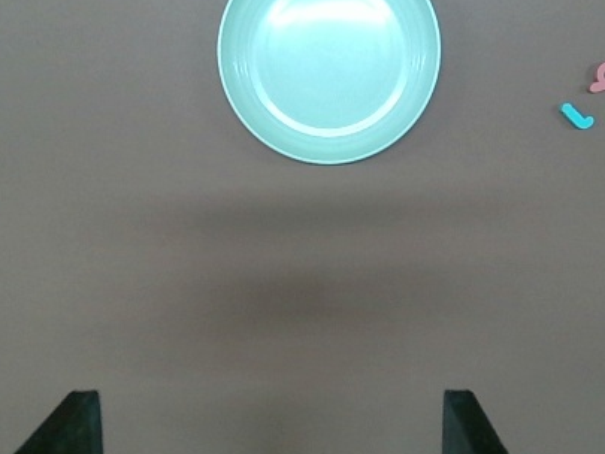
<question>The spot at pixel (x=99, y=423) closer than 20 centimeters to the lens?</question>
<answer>Yes.</answer>
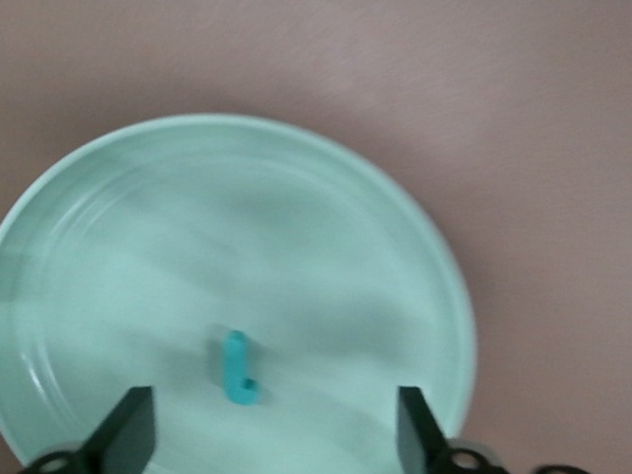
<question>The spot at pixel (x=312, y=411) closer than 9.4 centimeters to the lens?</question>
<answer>No.</answer>
